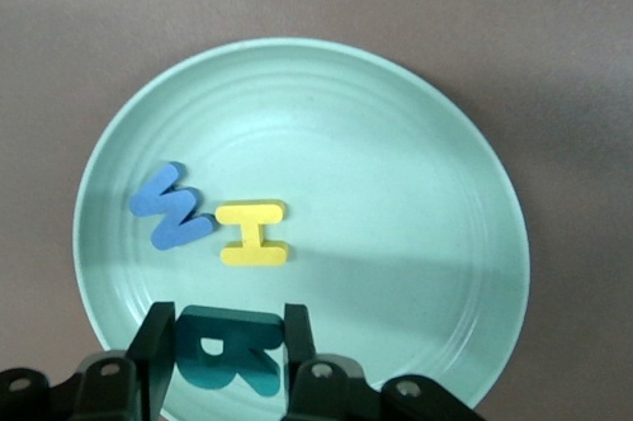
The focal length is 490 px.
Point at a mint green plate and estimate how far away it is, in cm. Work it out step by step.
Position in the image: (402, 227)
Edges: (83, 174), (527, 243)
Span in the image = √((527 − 83)² + (243 − 174)²) = 449 px
True span ≈ 19.0 cm
Distance = focal length × true span / span in the image = 490 × 19.0 / 449 = 20.7 cm
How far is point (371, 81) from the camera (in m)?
0.200
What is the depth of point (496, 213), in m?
0.198
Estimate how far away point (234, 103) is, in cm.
22.2
